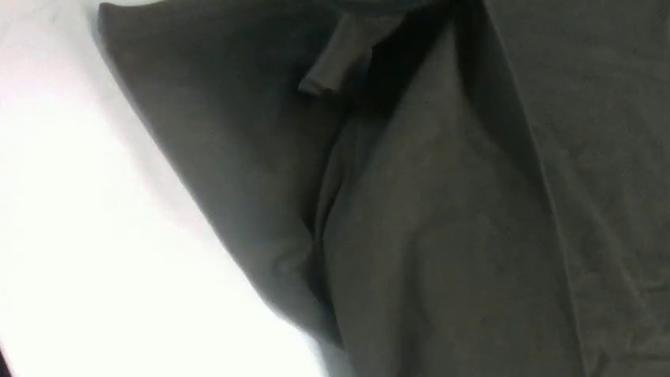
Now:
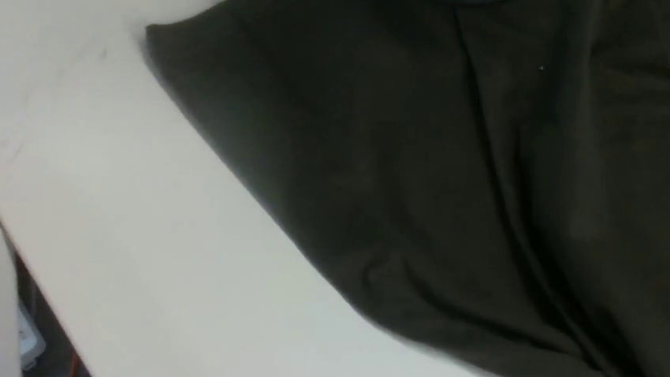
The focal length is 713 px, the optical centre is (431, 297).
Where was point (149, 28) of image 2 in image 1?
[102, 6]
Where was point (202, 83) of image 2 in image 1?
[146, 66]
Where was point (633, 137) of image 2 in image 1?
[528, 190]
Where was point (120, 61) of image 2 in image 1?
[67, 28]
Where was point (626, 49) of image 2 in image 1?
[533, 114]
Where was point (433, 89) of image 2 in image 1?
[362, 114]
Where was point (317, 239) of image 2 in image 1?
[233, 226]
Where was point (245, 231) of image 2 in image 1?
[164, 207]
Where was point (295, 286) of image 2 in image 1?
[205, 266]
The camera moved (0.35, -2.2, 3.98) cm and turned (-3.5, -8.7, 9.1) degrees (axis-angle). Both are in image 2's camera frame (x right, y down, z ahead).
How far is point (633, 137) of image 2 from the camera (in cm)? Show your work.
Match in image 1: (528, 190)
Lens distortion: small
With the camera's turn undone = (528, 190) rotated by (3.5, 8.7, -9.1) degrees = (620, 117)
Disparity in y = 117 - 137 = -20 px
Pixels from centre = 117 - 297 = -180 px
Depth = (focal length * move down - pixels from centre * move ahead) / disparity = (713 * (-2.2) - (-180) * 3.98) / (-20) = (-1568.6 - (-716.4)) / (-20) = -852.2 / (-20) = 42.6 cm
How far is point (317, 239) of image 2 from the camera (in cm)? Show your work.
Match in image 1: (233, 226)
Lens distortion: small
With the camera's turn undone = (233, 226) rotated by (3.5, 8.7, -9.1) degrees = (333, 208)
Disparity in y = 208 - 239 = -31 px
Pixels from centre = 208 - 297 = -89 px
Depth = (focal length * move down - pixels from centre * move ahead) / disparity = (713 * (-2.2) - (-89) * 3.98) / (-31) = (-1568.6 - (-354.22)) / (-31) = -1214.38 / (-31) = 39.2 cm
